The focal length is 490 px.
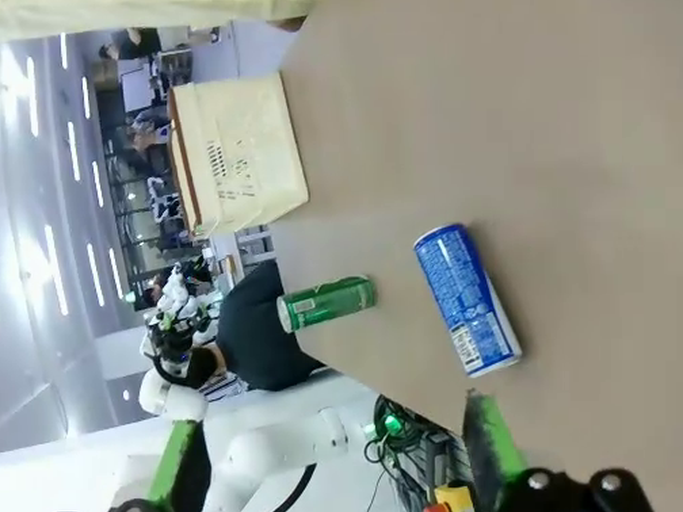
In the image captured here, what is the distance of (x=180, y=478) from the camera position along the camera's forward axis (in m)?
0.111

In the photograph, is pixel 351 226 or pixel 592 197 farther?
pixel 351 226

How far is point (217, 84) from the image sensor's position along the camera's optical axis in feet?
2.686

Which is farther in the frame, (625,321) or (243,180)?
(243,180)

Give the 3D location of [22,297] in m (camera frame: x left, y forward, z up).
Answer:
(2.495, 3.249, -0.292)

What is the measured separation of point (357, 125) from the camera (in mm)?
626

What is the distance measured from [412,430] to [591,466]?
2.116ft

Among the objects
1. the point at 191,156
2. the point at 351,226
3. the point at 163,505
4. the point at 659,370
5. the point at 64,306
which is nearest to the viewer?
the point at 163,505

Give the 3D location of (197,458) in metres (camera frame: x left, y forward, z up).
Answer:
(0.041, 0.126, -0.057)

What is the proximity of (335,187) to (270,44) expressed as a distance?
10.360ft

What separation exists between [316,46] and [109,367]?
532.2 cm

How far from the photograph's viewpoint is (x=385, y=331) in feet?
2.268

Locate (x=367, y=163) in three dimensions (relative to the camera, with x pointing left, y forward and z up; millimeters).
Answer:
(-34, 625, 120)

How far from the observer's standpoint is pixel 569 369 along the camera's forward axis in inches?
14.10

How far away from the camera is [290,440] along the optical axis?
3.219ft

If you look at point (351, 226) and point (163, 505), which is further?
point (351, 226)

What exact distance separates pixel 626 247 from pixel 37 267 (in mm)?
4502

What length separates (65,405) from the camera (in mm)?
3490

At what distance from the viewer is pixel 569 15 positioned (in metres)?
0.277

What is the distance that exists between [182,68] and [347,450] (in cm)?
563.7

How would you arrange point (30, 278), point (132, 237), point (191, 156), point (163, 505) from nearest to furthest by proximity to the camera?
point (163, 505) → point (191, 156) → point (30, 278) → point (132, 237)

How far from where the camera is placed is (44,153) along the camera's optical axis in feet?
15.259

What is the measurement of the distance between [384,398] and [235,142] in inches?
24.14
